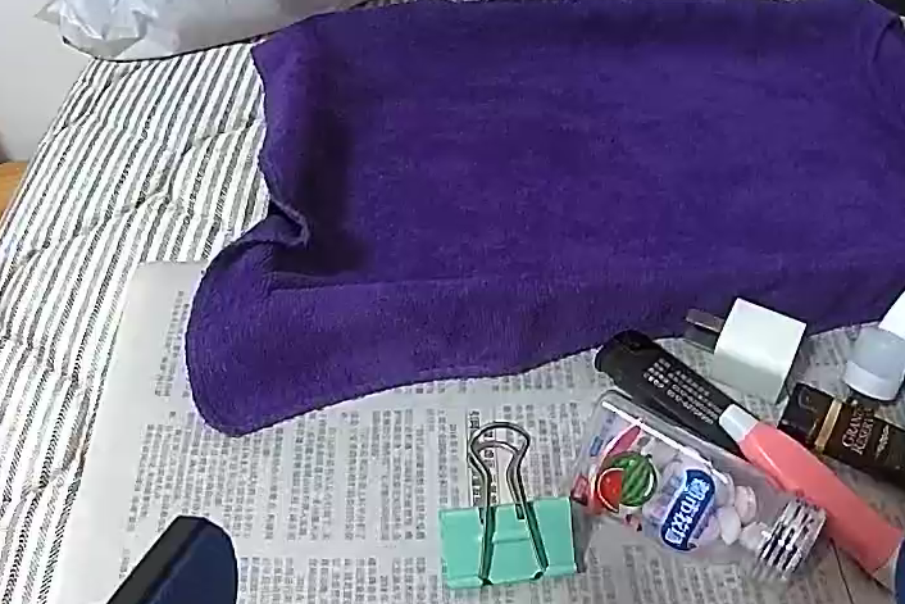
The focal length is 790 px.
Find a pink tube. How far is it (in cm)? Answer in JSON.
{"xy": [813, 484], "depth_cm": 24.7}
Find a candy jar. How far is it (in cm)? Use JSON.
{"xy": [691, 507], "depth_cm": 23.3}
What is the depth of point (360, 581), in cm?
23.7
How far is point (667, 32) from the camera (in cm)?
42.4
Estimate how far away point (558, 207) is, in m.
0.348
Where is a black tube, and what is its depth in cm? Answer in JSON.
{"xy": [877, 443], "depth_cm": 27.0}
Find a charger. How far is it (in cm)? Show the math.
Pixel: (762, 346)
Opposite edges: (686, 322), (794, 367)
Size in pixels = sqrt((794 - 686)^2 + (367 - 322)^2) = 117 px
Real size ≈ 4.4 cm
Distance from the camera = focal length * real size / size in pixels = 790 * 4.4 / 117 = 29.7 cm
